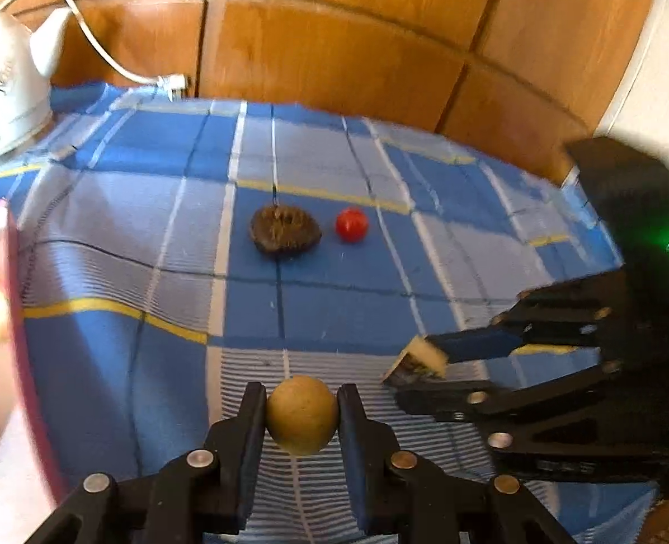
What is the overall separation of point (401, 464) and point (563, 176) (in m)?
0.828

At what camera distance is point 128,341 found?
0.137 metres

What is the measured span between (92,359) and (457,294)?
25.6cm

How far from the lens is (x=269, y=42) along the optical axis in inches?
15.49

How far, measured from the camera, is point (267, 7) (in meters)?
0.355

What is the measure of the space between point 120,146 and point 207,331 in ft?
0.752

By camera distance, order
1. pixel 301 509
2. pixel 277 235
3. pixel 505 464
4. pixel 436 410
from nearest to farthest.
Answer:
pixel 505 464 → pixel 301 509 → pixel 436 410 → pixel 277 235

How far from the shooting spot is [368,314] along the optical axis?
0.731ft

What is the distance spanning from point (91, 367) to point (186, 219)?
13.4 centimetres

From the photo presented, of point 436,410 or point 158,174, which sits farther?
point 158,174

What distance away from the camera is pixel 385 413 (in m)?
0.175

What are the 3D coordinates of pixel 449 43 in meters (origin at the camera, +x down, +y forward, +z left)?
(-0.356, 0.427, -0.186)

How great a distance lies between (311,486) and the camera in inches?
5.26

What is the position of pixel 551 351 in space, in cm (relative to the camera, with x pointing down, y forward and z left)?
(6.5, 25.5, -19.5)

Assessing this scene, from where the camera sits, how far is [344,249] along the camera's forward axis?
0.263 metres

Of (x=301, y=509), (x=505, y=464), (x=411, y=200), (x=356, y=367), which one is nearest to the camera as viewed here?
(x=505, y=464)

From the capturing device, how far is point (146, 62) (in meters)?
0.366

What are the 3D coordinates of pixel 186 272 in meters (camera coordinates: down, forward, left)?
(-0.001, 0.200, 0.092)

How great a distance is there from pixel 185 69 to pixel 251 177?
0.857 ft

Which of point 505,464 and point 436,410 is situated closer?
point 505,464

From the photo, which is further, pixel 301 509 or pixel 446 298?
pixel 446 298

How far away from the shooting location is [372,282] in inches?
9.69

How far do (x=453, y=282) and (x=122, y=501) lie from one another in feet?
0.884
